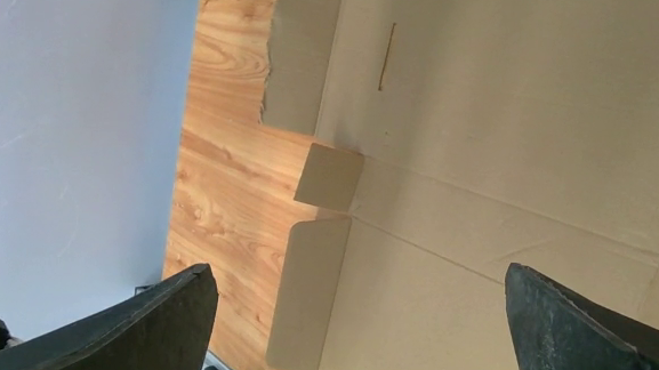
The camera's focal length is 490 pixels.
the box located at (575, 103) left-right relation to gripper: Right
forward distance from fingertips along the approach axis to the box located at (575, 103): 198 millimeters
